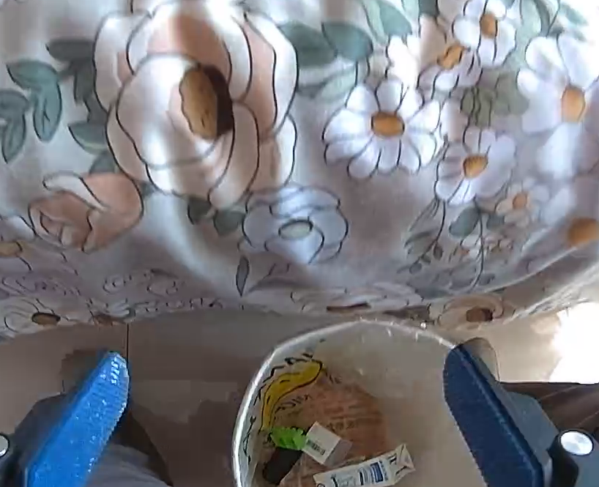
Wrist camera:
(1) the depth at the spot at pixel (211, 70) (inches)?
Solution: 6.3 in or so.
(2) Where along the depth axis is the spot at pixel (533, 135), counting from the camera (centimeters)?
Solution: 18.9 cm from the camera.
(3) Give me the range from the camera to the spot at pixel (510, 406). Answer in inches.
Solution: Maybe 3.4 in.
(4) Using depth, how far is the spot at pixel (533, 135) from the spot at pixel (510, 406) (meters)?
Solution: Best guess: 0.149 m.
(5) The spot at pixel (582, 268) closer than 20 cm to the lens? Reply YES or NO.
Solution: NO
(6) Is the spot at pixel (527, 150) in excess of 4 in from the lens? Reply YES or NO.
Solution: YES
